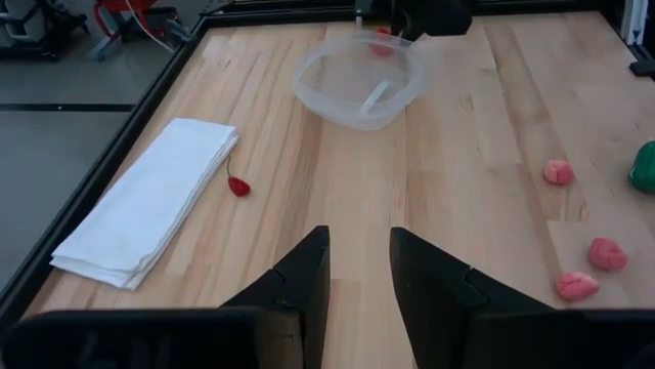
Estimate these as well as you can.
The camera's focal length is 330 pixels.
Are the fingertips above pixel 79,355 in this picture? yes
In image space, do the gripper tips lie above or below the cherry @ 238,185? below
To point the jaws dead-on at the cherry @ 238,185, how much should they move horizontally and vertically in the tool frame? left 11.9 centimeters and down 7.6 centimeters
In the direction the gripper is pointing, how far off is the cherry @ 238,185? about 27.5 centimeters
